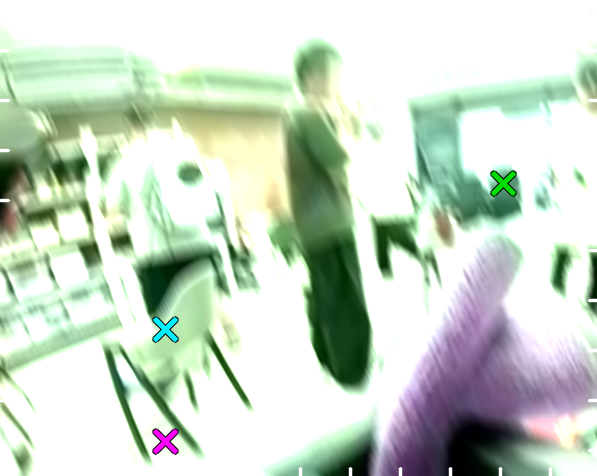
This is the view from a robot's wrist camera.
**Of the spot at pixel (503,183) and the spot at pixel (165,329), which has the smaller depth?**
The spot at pixel (165,329)

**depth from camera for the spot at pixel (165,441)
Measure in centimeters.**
~139 cm

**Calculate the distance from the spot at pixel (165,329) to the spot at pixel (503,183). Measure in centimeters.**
~419 cm

